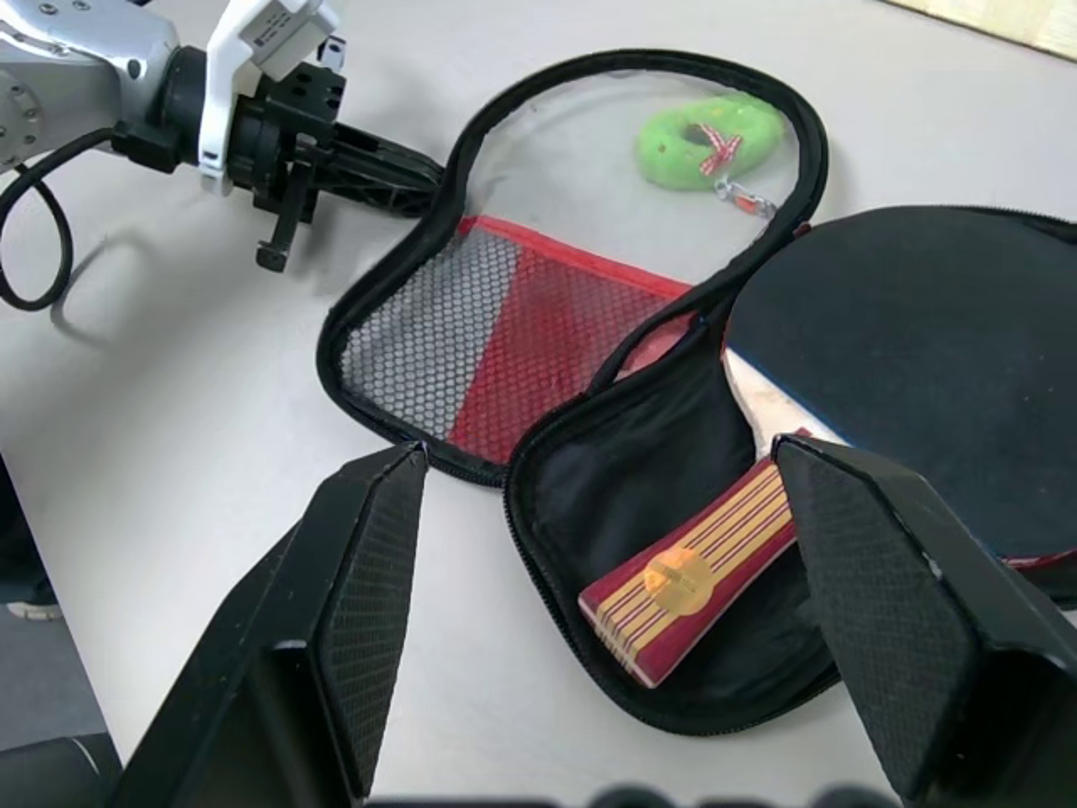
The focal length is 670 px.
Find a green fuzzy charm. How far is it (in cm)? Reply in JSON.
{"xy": [679, 159], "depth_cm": 34.6}
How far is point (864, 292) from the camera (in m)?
0.27
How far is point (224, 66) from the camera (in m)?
0.28
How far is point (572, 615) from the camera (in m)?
0.21
